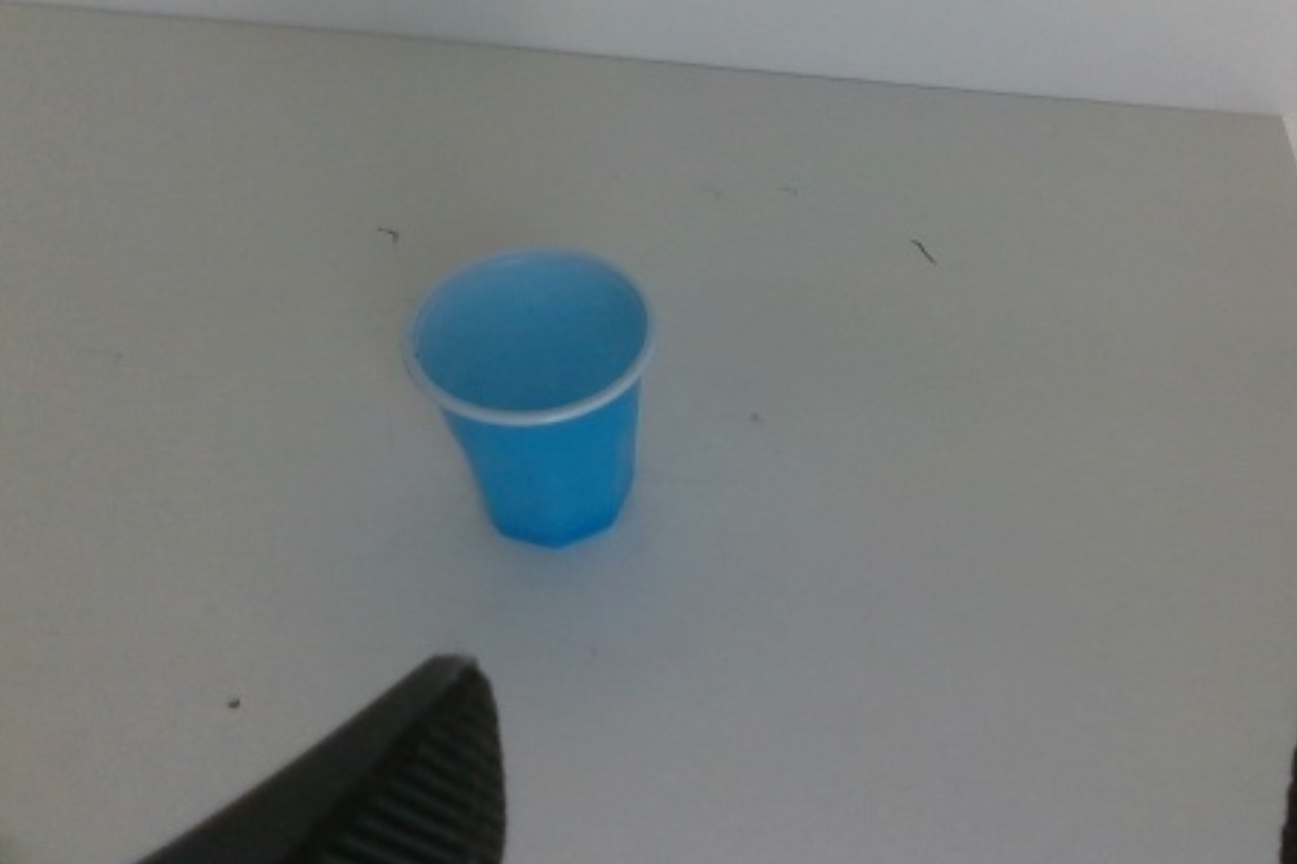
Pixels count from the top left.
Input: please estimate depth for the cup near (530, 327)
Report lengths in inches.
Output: Roughly 16.1 in.
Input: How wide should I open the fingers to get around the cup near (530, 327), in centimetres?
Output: Roughly 6.4 cm.
